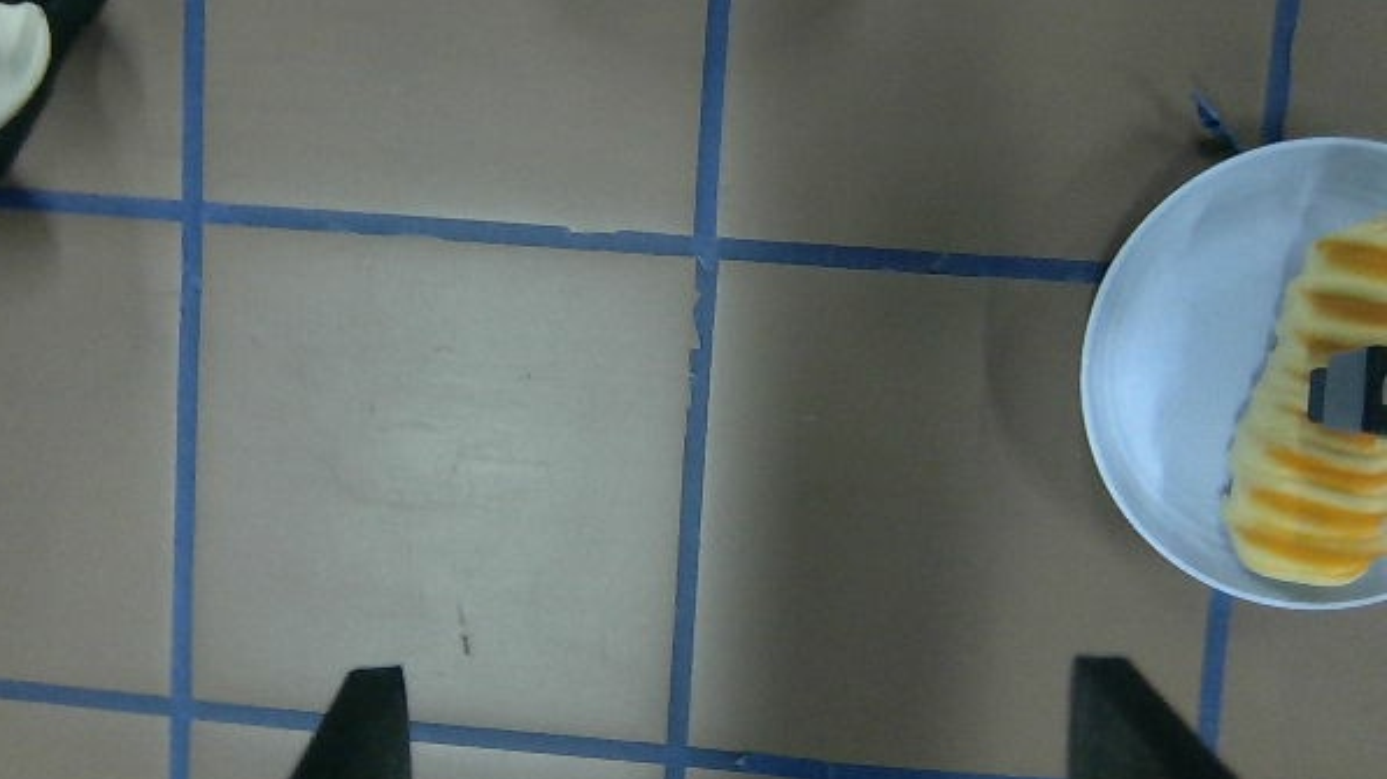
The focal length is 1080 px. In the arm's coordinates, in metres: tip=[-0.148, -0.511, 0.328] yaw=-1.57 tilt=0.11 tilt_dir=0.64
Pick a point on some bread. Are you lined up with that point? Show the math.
Bread: pixel (1306, 501)
Spot straight below the gripper: (729, 403)
Offset right in the picture ≈ 0.233 m
Offset up in the picture ≈ -0.036 m
Picture right, in the arm's axes = (cos(yaw), sin(yaw)) = (cos(-1.57), sin(-1.57)) = (0.001, -1.000)
Picture up, in the arm's axes = (-sin(yaw), cos(yaw)) = (1.000, 0.001)
Move = offset right * picture right + offset up * picture up = 0.233 * (0.001, -1.000) + (-0.036) * (1.000, 0.001) = (-0.036, -0.233) m
New position = tip + move = (-0.148, -0.511) + (-0.036, -0.233) = (-0.184, -0.744) m
Length of the move = sqrt((-0.036)^2 + (-0.233)^2) = 0.236 m
Lined up (within 0.02 m)? 0.236 >= 0.02, so no
